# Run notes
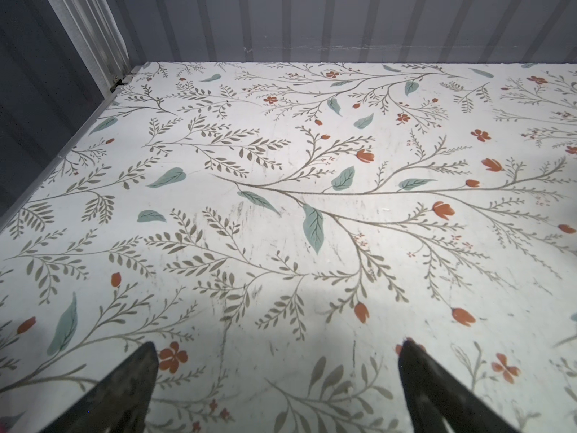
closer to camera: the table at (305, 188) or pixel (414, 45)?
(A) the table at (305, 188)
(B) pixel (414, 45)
A
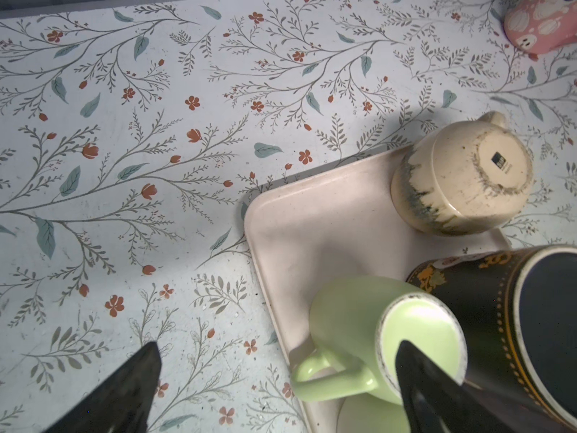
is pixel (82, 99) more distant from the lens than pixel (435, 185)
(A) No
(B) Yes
B
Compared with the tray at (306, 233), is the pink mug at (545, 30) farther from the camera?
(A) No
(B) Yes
B
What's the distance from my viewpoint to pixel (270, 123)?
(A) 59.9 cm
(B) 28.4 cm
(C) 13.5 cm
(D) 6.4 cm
B
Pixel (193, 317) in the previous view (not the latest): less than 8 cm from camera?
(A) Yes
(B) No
B
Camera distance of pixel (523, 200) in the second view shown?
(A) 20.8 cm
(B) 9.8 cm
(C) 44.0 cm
A
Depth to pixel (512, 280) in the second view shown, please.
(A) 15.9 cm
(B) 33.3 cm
A
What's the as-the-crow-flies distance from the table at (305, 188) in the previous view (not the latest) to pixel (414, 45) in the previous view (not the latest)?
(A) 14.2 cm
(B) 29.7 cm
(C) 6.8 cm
B
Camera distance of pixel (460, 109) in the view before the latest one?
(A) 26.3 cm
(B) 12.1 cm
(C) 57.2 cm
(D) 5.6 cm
A
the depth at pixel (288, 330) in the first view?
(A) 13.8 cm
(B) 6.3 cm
A
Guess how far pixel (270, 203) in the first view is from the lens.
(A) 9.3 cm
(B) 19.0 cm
B
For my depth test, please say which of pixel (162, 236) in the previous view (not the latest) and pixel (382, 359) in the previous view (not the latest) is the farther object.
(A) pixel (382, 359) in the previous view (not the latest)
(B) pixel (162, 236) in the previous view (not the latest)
B
